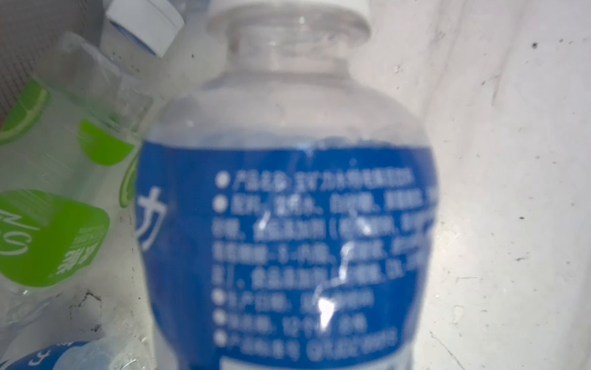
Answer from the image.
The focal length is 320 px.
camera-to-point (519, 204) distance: 19.7 centimeters
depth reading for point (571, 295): 20.1 centimeters
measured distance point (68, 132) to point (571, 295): 27.3 centimeters
